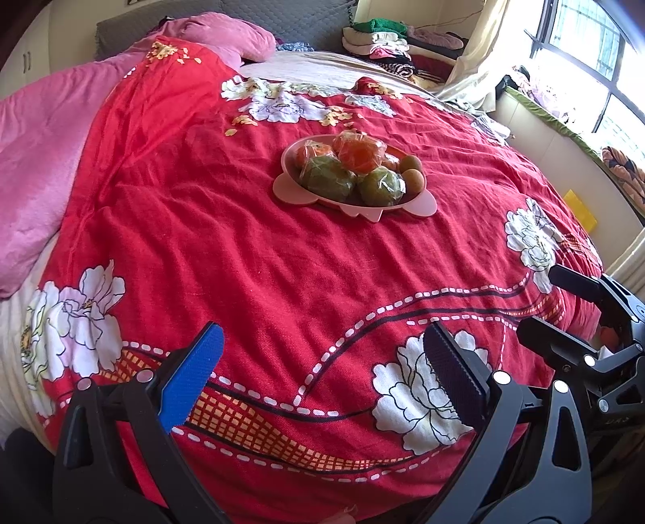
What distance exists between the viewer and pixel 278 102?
36.3 centimetres

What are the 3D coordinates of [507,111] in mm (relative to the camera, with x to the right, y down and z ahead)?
(1423, -1115, 1247)

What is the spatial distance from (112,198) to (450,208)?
0.369 metres

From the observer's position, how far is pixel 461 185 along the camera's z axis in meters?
0.268

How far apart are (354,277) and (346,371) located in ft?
0.227

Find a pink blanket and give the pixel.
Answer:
(36, 161)

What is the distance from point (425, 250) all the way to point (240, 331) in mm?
159

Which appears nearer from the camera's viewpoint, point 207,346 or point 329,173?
point 207,346

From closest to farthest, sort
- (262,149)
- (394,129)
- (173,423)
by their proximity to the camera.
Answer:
(173,423) < (262,149) < (394,129)

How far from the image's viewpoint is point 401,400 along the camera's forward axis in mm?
126

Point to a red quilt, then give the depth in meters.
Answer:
(250, 257), 0.172 meters

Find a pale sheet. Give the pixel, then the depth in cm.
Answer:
(322, 66), 81.9 cm

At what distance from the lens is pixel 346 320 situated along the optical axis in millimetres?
157

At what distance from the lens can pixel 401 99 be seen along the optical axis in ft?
1.515

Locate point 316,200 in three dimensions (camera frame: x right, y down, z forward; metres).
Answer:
(-0.005, -0.049, 0.211)

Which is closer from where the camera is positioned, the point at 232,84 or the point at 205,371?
the point at 205,371

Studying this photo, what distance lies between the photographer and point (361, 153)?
0.198m

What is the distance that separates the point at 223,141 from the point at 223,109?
0.480ft

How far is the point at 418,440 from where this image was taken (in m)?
0.113

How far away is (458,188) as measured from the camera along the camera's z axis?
0.864ft
